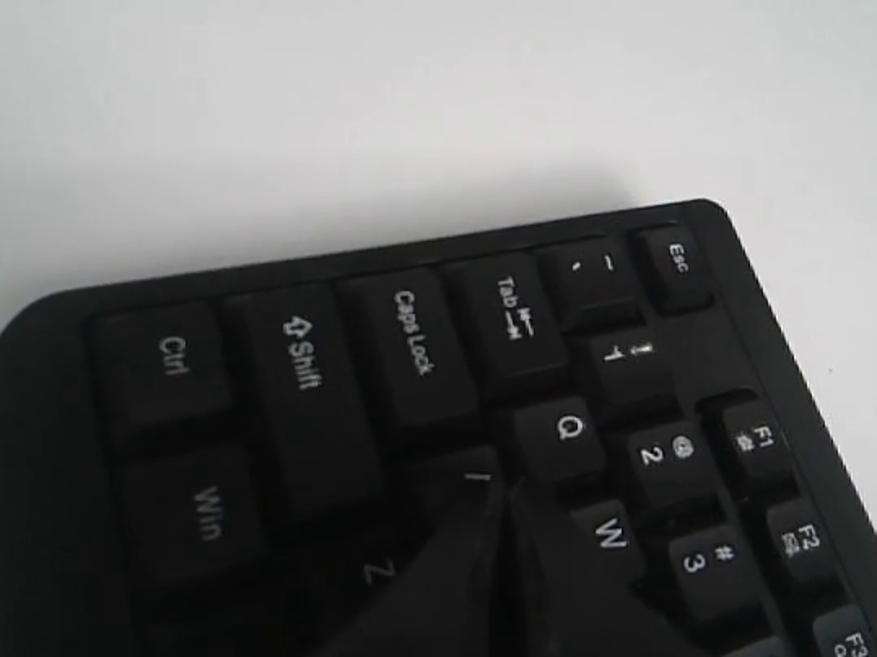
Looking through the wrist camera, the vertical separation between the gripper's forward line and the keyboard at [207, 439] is 20mm up.
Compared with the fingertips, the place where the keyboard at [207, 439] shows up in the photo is higher.
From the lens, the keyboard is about 120mm away.
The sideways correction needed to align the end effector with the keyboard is 44mm left.
